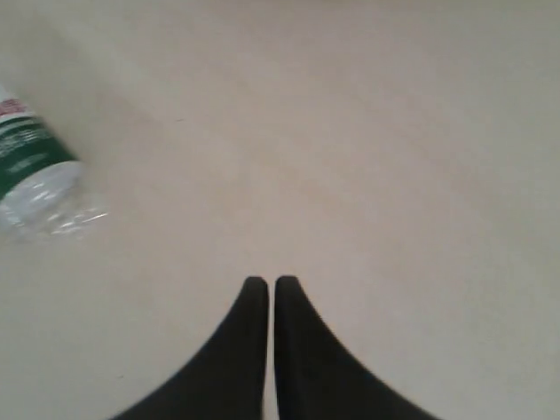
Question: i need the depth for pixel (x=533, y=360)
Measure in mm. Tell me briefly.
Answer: Roughly 342 mm.

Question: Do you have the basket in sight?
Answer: No.

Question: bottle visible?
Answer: Yes.

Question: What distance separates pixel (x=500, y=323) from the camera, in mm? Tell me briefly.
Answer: About 344 mm from the camera.

